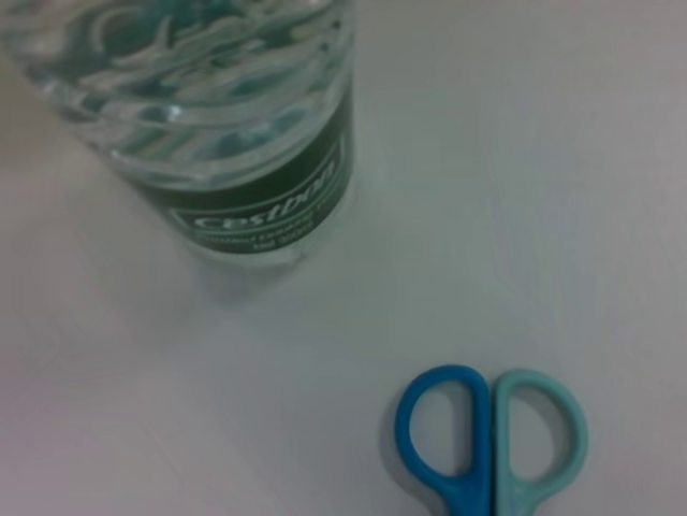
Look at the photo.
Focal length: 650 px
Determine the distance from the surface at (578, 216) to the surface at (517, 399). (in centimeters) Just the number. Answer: 6.0
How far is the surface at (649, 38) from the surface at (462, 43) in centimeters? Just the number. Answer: 6.1
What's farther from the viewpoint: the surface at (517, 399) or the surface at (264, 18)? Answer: surface at (517, 399)
